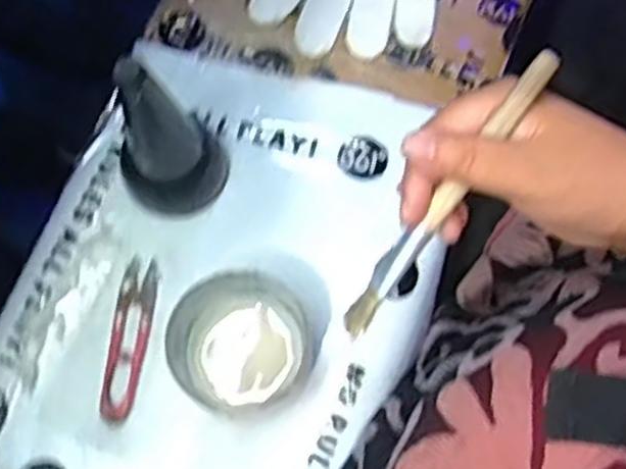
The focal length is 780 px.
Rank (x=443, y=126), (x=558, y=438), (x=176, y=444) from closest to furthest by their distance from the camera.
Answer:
(x=558, y=438) < (x=443, y=126) < (x=176, y=444)

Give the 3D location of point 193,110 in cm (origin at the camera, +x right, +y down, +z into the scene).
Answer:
(-8.3, -8.6, 54.2)

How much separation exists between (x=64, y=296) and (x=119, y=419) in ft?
0.29

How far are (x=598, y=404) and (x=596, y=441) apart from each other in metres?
0.02

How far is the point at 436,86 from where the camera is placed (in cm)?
55.2

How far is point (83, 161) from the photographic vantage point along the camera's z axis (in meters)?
0.54

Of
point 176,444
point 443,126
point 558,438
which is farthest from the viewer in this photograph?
point 176,444

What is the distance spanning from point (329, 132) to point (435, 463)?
0.871ft

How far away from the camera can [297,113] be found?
0.54m

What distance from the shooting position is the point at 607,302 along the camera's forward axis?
370 millimetres

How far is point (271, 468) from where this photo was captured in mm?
474

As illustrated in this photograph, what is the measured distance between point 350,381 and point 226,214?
138 mm

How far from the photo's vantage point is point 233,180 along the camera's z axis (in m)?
0.53

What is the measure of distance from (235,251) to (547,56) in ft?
0.82

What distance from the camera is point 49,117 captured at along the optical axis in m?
0.60

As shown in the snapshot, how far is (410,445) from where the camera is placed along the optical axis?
362 mm

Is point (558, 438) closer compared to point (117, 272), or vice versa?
point (558, 438)

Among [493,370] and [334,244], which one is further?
[334,244]

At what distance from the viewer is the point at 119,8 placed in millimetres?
665

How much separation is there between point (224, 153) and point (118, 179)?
0.238 feet

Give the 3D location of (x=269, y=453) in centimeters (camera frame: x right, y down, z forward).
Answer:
(-2.7, 13.4, 47.7)

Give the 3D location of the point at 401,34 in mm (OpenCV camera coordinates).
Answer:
(64, -145, 563)
